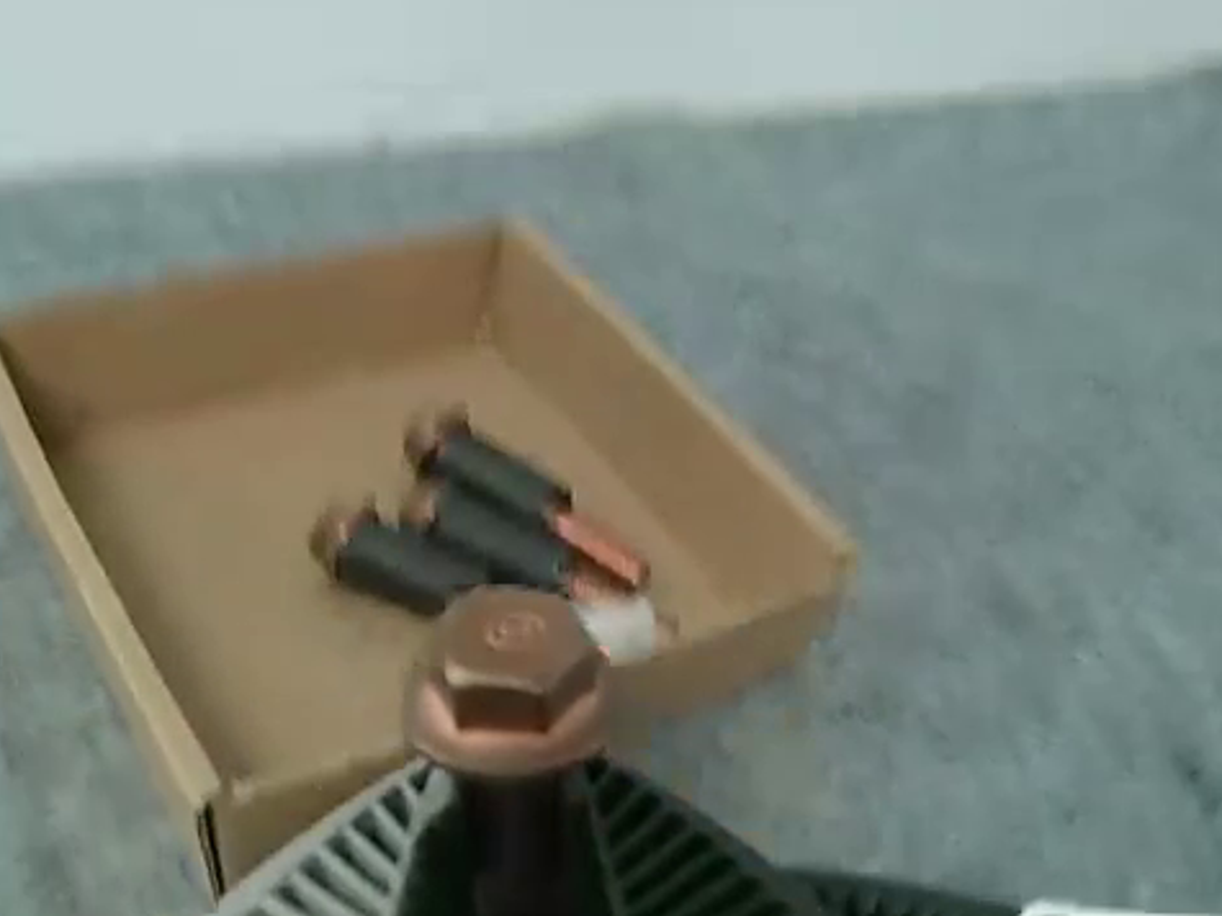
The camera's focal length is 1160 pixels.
Prompt: To grab the cardboard box near (178,423), should the gripper move toward the left or right side of the image?
Response: left

Prompt: Suppose a robot must pull the cardboard box near (178,423), not push it, so it ends up further off-centre in the image. Which side of the cardboard box near (178,423) should the gripper hold, left or right?
Response: left

